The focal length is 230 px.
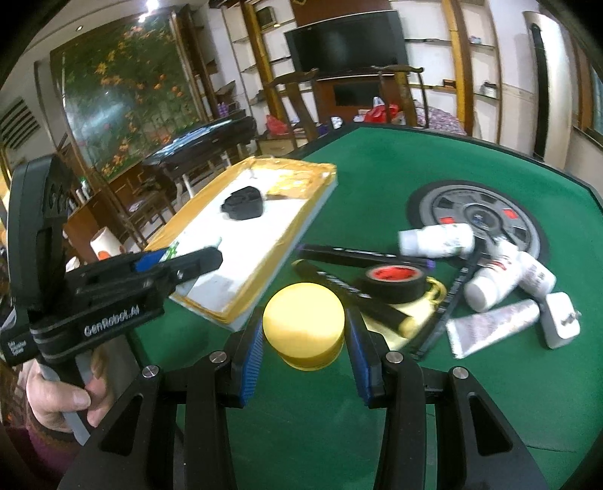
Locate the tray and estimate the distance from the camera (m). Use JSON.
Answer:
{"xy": [302, 222], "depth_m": 0.281}

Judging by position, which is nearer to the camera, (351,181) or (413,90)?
(351,181)

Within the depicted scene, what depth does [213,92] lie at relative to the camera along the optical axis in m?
2.527

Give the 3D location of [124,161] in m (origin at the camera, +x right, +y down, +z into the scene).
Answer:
(-2.059, -1.099, 1.926)

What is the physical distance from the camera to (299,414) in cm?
14.3

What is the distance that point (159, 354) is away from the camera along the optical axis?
202 millimetres

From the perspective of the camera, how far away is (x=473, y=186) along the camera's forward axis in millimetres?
305

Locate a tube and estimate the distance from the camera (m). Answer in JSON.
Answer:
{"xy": [494, 328], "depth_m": 0.140}

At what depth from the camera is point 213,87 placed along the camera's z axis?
98.72 inches

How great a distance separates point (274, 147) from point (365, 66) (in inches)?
53.93

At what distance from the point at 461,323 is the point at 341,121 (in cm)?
249.7

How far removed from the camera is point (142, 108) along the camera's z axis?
6.057 feet

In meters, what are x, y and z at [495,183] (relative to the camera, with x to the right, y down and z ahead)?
(0.352, -0.133, 0.302)

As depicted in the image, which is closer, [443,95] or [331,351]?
[331,351]

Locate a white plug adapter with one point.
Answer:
[562, 319]

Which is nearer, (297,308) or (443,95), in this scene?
(297,308)

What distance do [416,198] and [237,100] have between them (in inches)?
134.44

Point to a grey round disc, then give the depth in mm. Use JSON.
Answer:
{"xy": [475, 215], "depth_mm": 255}

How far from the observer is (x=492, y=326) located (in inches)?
5.60

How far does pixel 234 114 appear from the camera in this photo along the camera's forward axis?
2.682 meters

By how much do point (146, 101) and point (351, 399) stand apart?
3.238 meters

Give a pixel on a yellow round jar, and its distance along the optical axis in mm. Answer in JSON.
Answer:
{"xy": [303, 324], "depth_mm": 104}

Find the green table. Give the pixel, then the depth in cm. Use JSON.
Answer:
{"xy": [377, 166], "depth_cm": 41.0}
